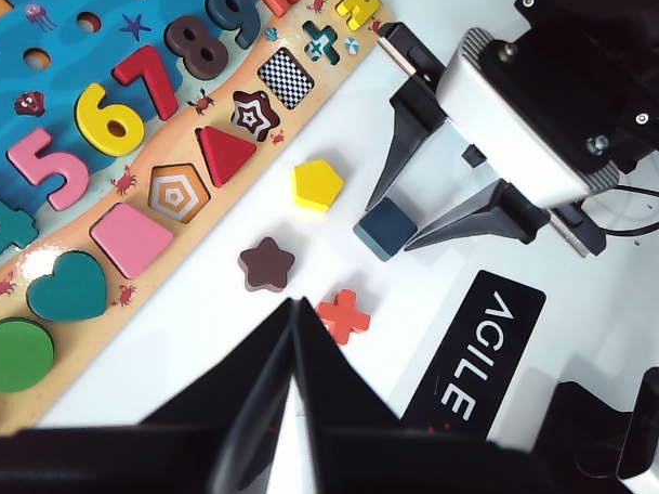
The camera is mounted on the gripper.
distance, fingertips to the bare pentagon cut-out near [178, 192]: 7.0 inches
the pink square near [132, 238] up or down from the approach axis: Down
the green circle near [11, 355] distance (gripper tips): 6.8 inches
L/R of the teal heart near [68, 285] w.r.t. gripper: Left
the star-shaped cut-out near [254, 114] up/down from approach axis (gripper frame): Up 0.3 inches
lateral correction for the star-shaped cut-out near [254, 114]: Left
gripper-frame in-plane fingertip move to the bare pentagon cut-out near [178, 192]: Left 3.4 inches; down 1.0 inches
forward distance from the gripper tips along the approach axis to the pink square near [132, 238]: 4.7 inches
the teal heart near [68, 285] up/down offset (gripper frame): Down 2.1 inches
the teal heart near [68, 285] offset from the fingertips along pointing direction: 3.6 inches
